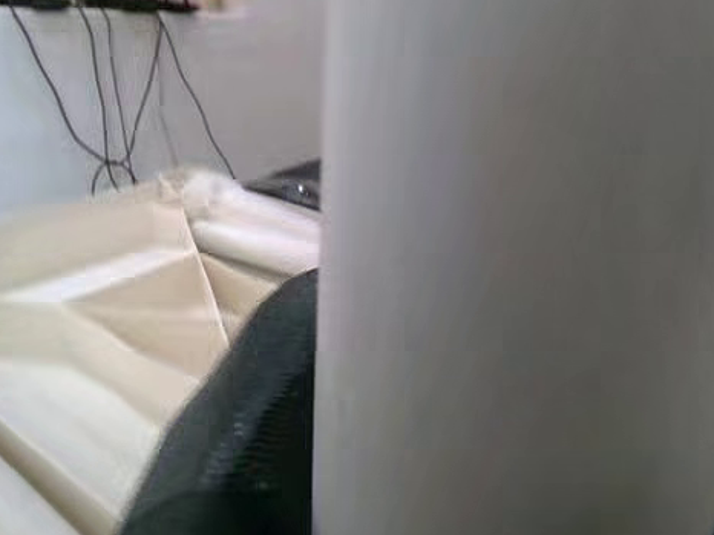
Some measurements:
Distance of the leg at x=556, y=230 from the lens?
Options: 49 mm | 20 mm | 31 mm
49 mm
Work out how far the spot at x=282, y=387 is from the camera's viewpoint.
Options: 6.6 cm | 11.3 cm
6.6 cm
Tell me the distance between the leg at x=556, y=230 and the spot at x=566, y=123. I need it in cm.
0.9 cm.
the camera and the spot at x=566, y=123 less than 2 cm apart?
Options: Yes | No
No
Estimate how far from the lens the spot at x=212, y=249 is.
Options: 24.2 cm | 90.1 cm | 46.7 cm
46.7 cm
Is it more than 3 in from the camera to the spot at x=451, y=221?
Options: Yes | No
No
